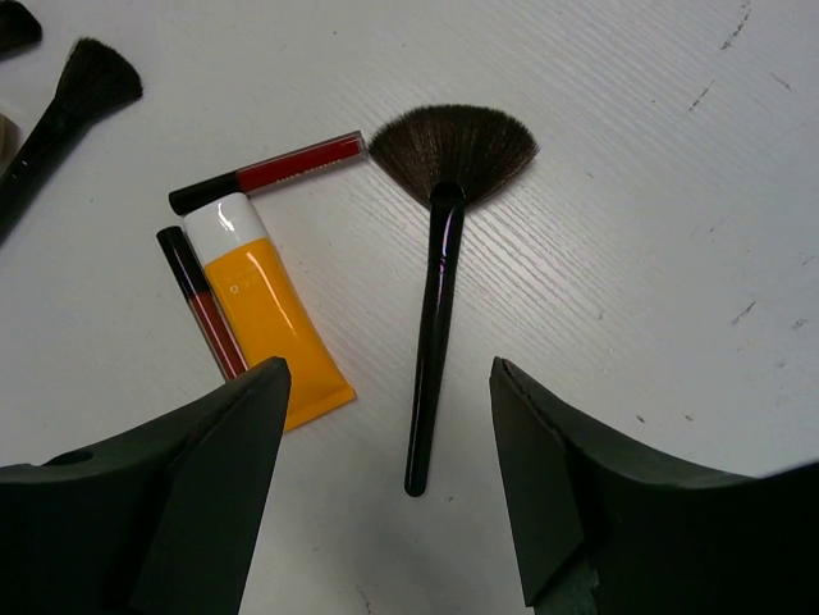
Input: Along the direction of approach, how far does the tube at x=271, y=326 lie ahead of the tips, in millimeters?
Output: 66
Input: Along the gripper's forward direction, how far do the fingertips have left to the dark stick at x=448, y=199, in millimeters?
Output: 112
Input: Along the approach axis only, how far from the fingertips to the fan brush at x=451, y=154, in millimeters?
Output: 126
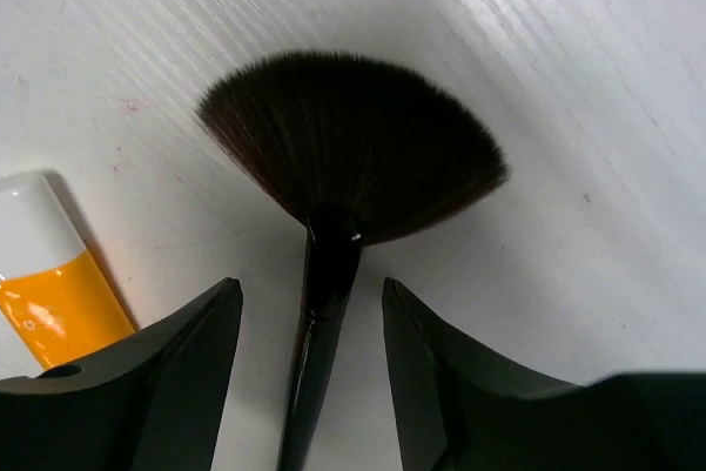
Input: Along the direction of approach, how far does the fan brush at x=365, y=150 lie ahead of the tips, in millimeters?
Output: 7
